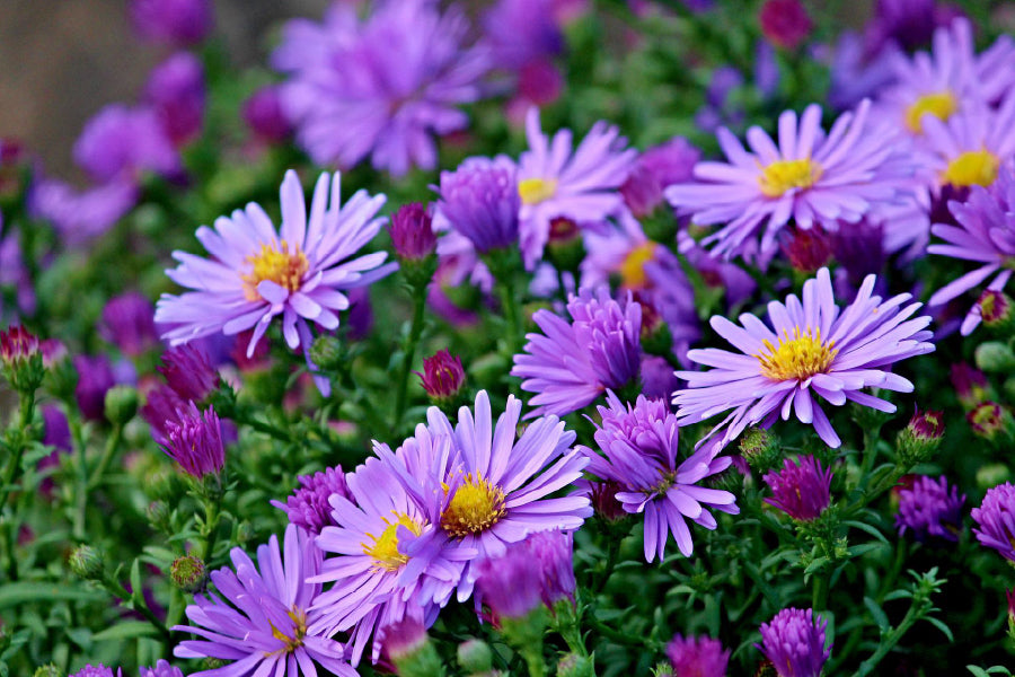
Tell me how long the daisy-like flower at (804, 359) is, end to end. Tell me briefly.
Estimated 3.4 centimeters.

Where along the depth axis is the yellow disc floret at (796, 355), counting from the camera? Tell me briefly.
Somewhere near 19.8 centimeters.

